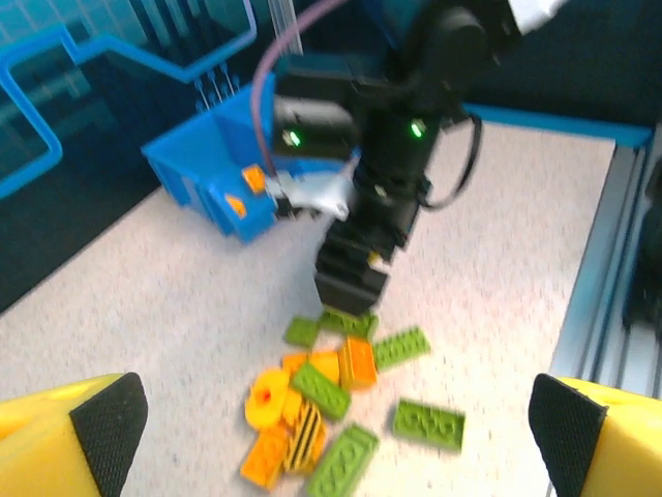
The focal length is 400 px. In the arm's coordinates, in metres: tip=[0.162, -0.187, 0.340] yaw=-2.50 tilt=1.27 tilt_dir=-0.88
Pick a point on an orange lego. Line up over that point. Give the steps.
Orange lego: at (355, 356)
Spot straight below the gripper: below the picture
Gap right in the picture ≈ -0.026 m
Gap up in the picture ≈ 0.183 m
Picture right, in the arm's axes = (cos(yaw), sin(yaw)) = (cos(-2.50), sin(-2.50)) = (-0.801, -0.598)
Picture up, in the arm's axes = (-sin(yaw), cos(yaw)) = (0.598, -0.801)
Move = gap right × picture right + gap up × picture up = -0.026 × (-0.801, -0.598) + 0.183 × (0.598, -0.801) = (0.130, -0.131) m
Goal = tip + move = (0.162, -0.187) + (0.130, -0.131) = (0.292, -0.318) m
Length of the move = √(0.130² + (-0.131)²) = 0.185 m
Lined up before the move (within 0.02 m)? 0.185 ≥ 0.02, so no
